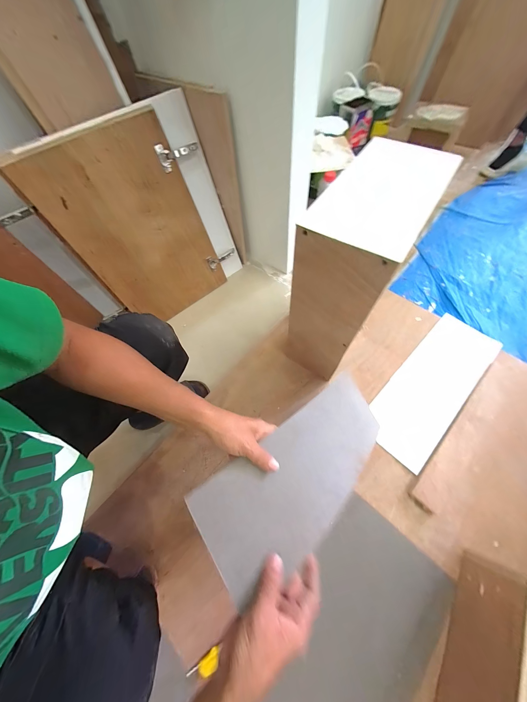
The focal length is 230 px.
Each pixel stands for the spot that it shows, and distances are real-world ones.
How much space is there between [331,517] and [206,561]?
34.8 centimetres

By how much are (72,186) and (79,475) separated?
673 mm

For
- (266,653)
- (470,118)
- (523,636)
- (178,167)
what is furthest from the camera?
(470,118)

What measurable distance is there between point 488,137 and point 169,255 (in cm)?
171.0

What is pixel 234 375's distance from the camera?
2.433 ft

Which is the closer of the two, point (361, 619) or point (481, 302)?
point (361, 619)

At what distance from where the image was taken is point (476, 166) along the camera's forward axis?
1153mm

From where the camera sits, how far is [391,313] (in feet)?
2.50

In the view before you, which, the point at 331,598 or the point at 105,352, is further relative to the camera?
the point at 331,598

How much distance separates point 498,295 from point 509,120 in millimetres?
1002

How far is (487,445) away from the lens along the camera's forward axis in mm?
561

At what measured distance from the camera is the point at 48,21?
415 mm

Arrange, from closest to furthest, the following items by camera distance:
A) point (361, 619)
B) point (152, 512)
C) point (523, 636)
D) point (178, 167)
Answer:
point (523, 636)
point (361, 619)
point (152, 512)
point (178, 167)

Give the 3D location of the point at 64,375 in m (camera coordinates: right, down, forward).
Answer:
(-0.253, 0.031, 0.291)

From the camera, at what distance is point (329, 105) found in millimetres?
1143

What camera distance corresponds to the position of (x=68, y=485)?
250mm

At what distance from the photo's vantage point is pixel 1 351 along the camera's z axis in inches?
7.78

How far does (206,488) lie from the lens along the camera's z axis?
30.3cm

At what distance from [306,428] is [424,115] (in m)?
1.46

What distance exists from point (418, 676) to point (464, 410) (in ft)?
1.74

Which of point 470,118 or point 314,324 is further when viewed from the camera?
point 470,118

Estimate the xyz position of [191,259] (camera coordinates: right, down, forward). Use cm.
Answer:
(-27.1, -34.7, 86.6)

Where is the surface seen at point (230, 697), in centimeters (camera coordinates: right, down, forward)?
(-3.1, 33.2, 21.9)
